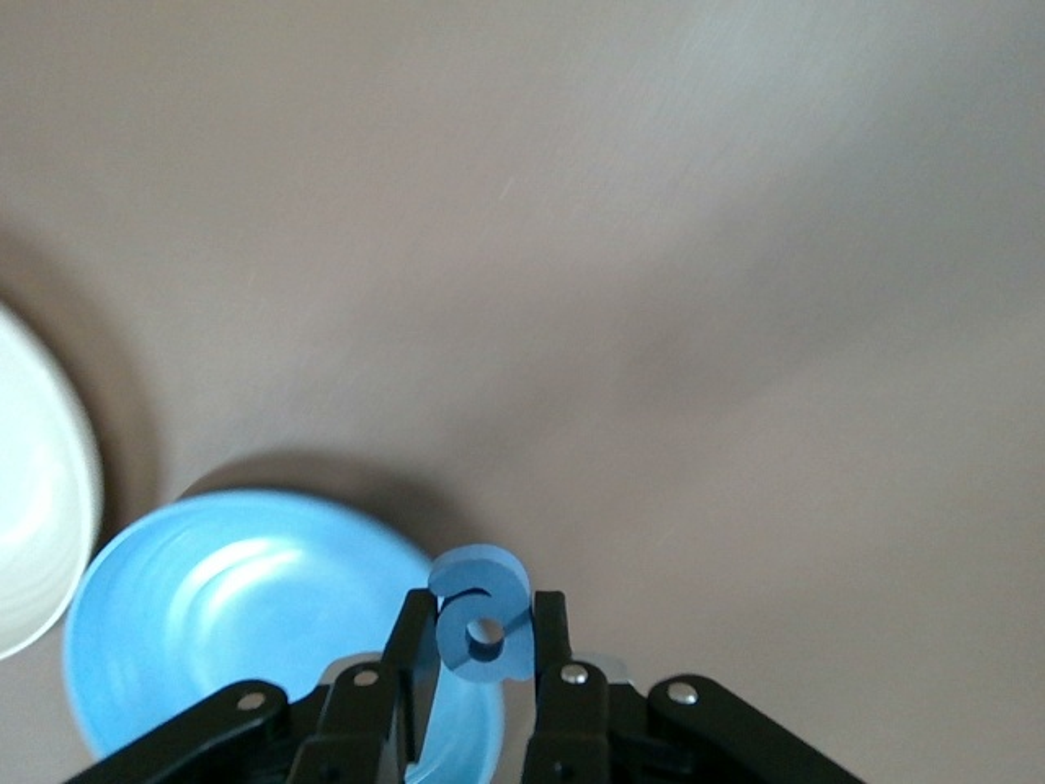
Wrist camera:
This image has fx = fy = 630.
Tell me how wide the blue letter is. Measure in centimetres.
2.2 cm
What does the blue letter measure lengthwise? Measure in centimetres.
3.2 cm
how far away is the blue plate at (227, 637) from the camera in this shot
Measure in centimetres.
30.0 cm
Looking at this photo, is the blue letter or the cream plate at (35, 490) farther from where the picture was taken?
the cream plate
